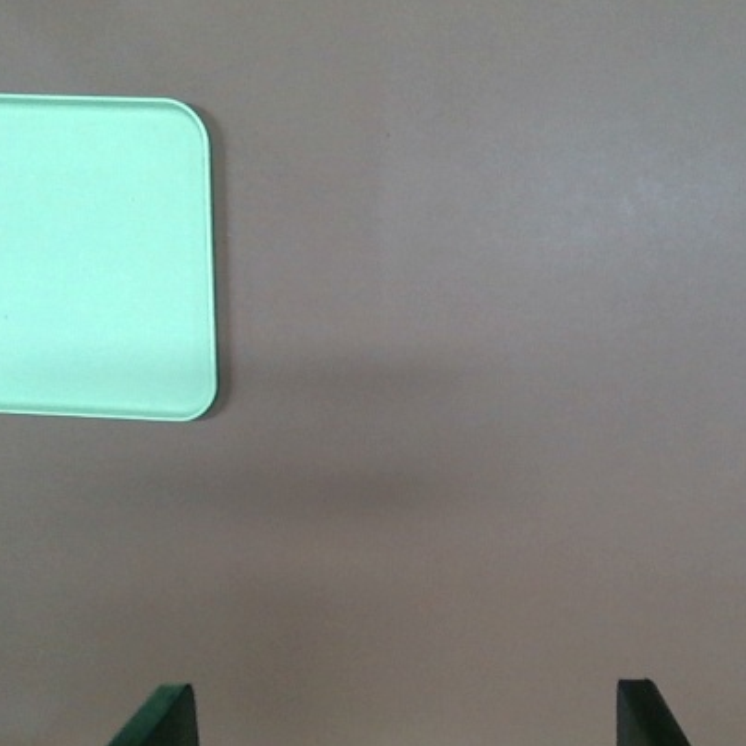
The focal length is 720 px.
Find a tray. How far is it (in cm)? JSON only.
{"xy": [37, 226], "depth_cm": 60.4}
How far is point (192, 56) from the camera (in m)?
0.57
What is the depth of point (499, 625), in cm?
66.4
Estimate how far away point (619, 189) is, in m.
0.57
